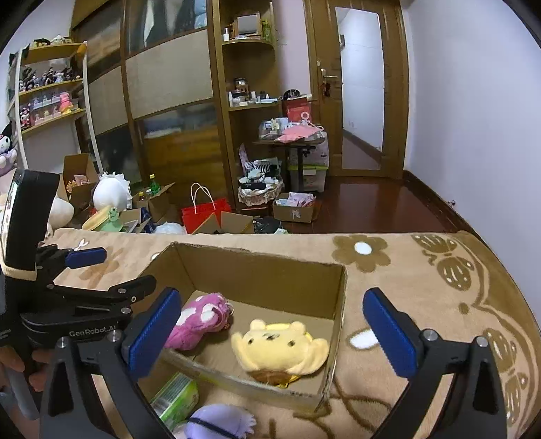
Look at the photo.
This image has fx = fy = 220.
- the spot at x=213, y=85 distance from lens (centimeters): 106.6
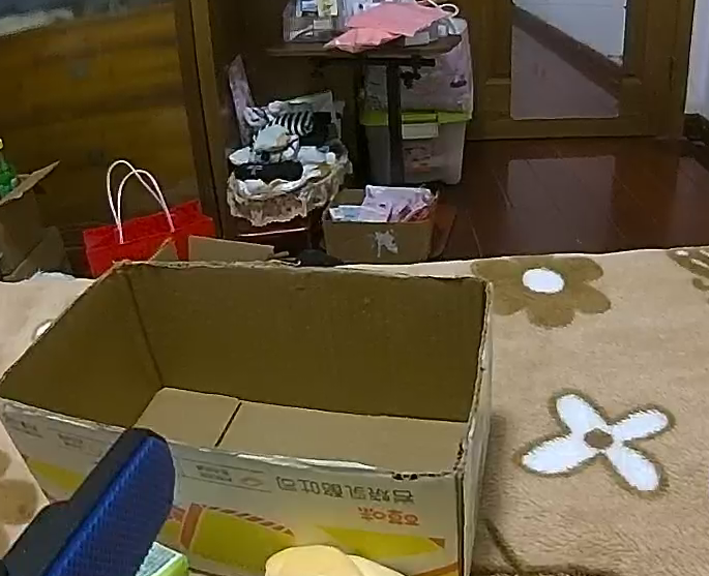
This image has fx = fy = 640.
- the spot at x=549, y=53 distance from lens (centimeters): 197.9
